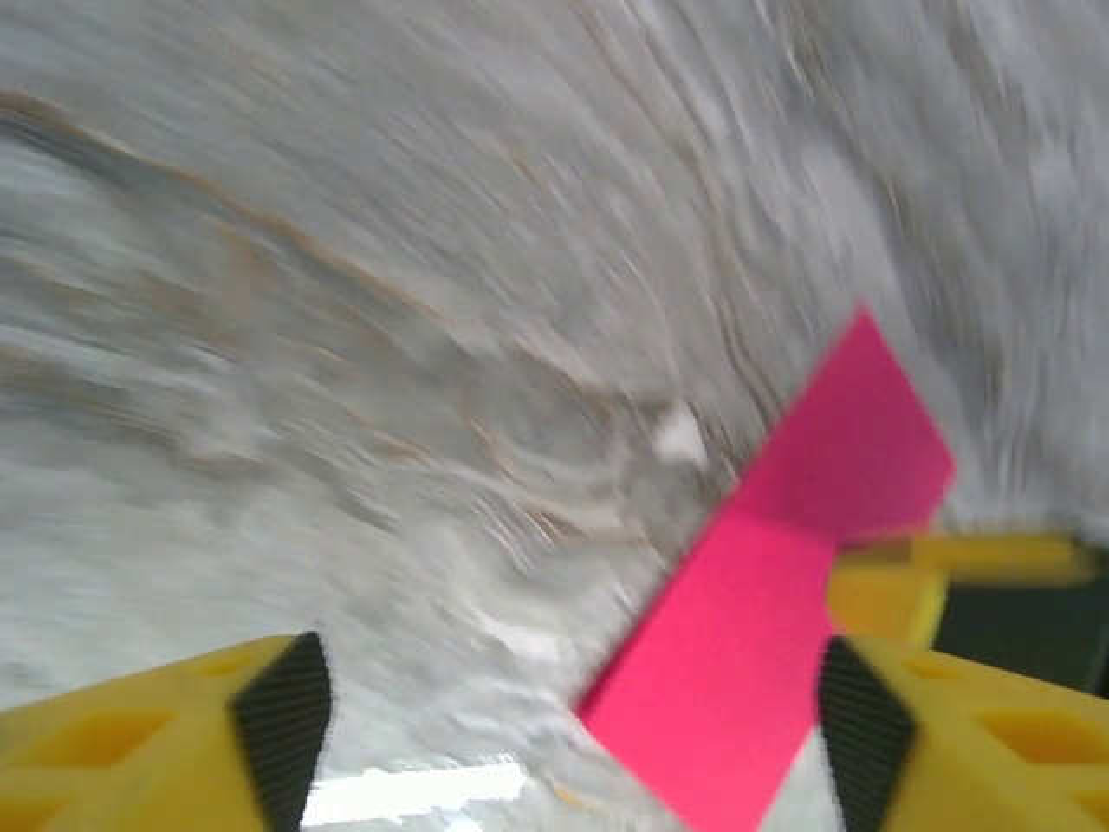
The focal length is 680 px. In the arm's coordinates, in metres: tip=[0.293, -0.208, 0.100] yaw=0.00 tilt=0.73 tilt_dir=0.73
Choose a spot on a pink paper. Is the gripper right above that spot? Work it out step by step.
Pink paper: pixel (702, 702)
Where the gripper would land: (375, 566)
Error right in the picture: about 0.109 m
Error up in the picture: about -0.058 m
Picture right, in the arm's axes = (cos(yaw), sin(yaw)) = (cos(0.00), sin(0.00)) = (1.000, 0.000)
Picture up, in the arm's axes = (-sin(yaw), cos(yaw)) = (0.000, 1.000)
Move = error right * picture right + error up * picture up = 0.109 * (1.000, 0.000) + (-0.058) * (0.000, 1.000) = (0.109, -0.058) m
Target = tip + move = (0.293, -0.208) + (0.109, -0.058) = (0.402, -0.266) m
Distance to move = sqrt(0.109^2 + (-0.058)^2) = 0.123 m
Lined up (within 0.02 m)? 0.123 >= 0.02, so no
